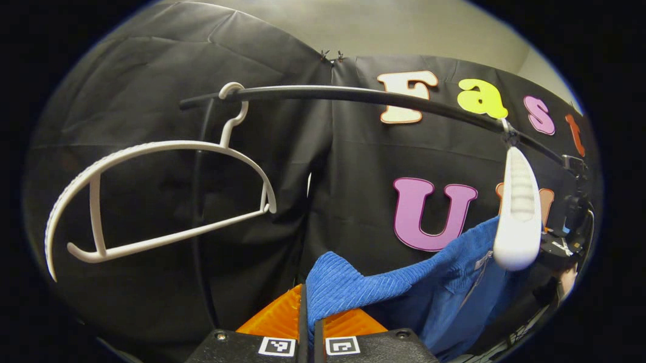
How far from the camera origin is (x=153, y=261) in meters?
0.283

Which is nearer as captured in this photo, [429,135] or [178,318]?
[178,318]

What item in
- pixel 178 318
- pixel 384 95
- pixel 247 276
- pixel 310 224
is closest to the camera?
pixel 384 95

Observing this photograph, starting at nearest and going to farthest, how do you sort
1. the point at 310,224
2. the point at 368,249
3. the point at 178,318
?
the point at 178,318
the point at 368,249
the point at 310,224

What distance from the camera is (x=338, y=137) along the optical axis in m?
0.906

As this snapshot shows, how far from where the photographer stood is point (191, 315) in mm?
334

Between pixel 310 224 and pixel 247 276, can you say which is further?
pixel 310 224

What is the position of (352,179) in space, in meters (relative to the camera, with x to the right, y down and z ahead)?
(0.124, -0.008, 0.820)

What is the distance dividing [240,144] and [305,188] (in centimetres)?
36.6

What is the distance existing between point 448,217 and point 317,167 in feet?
1.976

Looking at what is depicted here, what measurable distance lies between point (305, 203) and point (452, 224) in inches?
24.27

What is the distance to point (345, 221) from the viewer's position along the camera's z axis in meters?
0.799

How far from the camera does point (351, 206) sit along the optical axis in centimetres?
79.6

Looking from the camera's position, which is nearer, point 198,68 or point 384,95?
point 384,95

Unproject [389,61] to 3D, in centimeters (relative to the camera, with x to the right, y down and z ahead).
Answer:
(36.7, -75.0, 82.1)

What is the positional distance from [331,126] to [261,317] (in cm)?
94.3

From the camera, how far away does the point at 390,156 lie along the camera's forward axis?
0.742 meters

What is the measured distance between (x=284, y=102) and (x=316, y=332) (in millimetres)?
779

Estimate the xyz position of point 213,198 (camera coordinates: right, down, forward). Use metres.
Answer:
(-0.279, 0.046, 0.437)

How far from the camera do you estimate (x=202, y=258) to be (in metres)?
0.185

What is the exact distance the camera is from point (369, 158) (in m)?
0.795

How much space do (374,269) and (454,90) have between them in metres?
0.938

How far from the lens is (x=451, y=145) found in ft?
1.987
